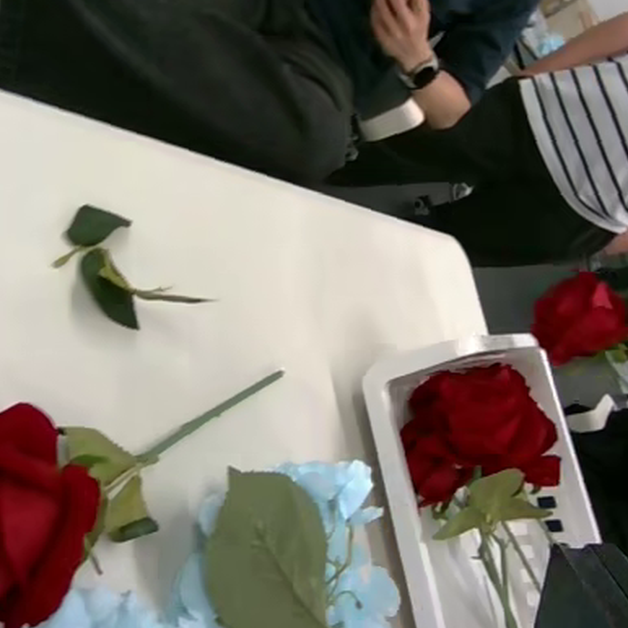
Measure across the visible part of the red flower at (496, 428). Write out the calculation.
Actual size ≈ 13.2 cm
Endpoints: (404, 442), (551, 420)
Size in the image = √((551 - 404)² + (442 - 420)²) = 149 px
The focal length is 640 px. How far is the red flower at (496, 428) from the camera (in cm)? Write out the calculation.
Distance = focal length × actual size / size in the image = 640 × 13.2 / 149 = 56.7 cm
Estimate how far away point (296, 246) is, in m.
0.602
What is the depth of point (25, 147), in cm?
39.3
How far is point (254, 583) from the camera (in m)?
0.378
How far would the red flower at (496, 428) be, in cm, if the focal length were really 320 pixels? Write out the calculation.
Distance = focal length × actual size / size in the image = 320 × 13.2 / 149 = 28.3 cm
